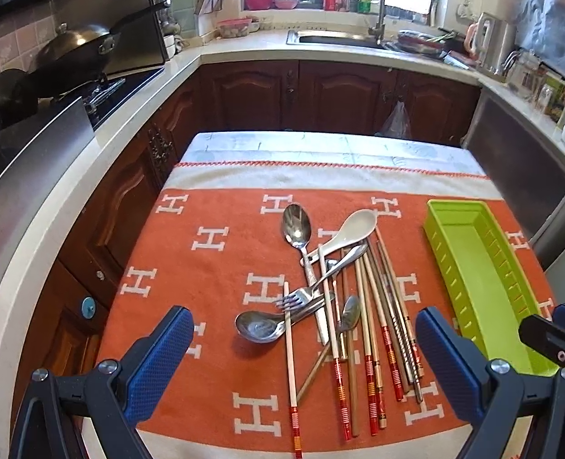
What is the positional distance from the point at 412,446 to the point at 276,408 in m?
0.150

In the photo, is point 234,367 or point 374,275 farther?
point 374,275

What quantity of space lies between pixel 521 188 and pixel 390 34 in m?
1.046

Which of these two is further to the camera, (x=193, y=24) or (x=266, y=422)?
(x=193, y=24)

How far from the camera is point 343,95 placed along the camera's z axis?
3.074ft

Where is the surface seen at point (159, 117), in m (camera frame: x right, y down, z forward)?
(-0.322, -0.286, 0.631)

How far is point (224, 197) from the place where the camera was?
1.467 feet

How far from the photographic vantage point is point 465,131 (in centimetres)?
99.5

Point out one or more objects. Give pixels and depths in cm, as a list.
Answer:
- white ceramic spoon [353,228]: 38.0 cm
- steel spoon [295,224]: 38.3 cm
- orange cloth [204,285]: 34.0 cm
- short ladle-like spoon [258,327]: 28.1 cm
- empty green tray [485,267]: 33.9 cm
- fork [301,299]: 31.5 cm

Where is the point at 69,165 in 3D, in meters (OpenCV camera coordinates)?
(-0.377, -0.108, 0.373)

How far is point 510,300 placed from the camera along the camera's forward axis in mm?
293

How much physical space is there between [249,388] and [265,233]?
0.694 ft

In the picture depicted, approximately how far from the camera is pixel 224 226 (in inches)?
16.03

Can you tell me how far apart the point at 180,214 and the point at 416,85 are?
96.5 cm

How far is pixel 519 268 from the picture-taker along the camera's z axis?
0.283 meters

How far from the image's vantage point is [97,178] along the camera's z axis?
1.286ft

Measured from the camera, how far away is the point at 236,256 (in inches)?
14.56
